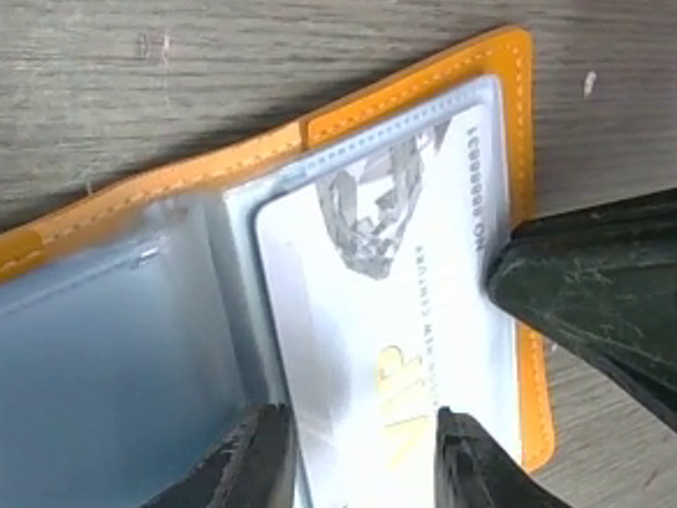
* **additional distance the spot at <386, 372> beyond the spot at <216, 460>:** 2 in
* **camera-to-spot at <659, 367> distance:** 7 in
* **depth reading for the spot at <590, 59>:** 8 in
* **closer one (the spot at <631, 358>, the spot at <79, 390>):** the spot at <79, 390>
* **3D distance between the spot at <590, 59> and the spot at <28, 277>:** 5 in
